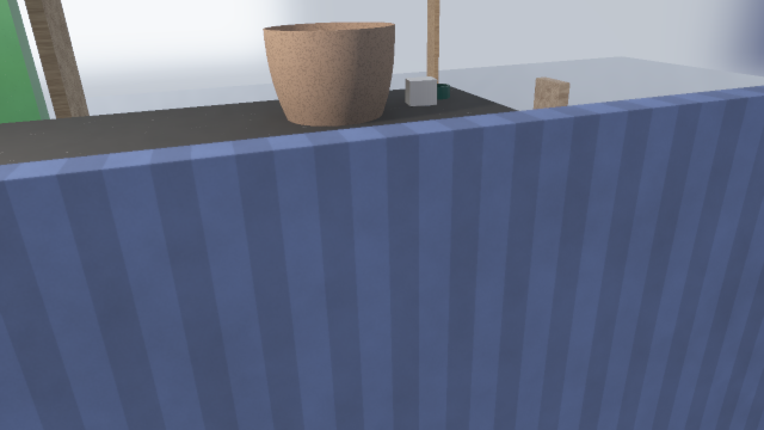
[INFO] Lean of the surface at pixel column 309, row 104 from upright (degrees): 15°
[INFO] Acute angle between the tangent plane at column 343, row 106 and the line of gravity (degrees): 16°
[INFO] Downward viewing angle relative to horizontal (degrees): 23°
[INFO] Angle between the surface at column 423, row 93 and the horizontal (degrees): 90°
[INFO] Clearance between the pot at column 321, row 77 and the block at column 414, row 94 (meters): 0.05 m
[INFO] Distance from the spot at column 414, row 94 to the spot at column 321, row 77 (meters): 0.26 m
